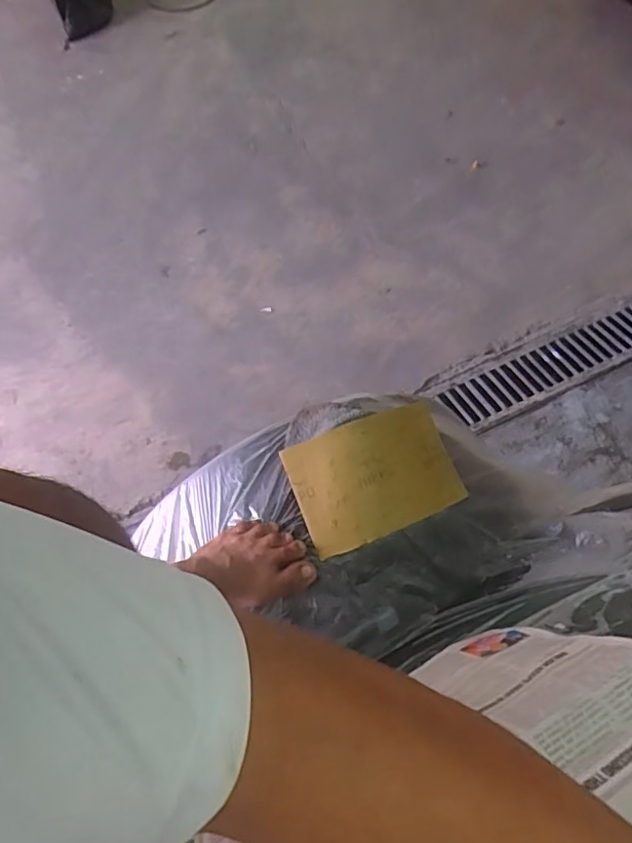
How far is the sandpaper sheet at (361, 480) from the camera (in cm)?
69.6
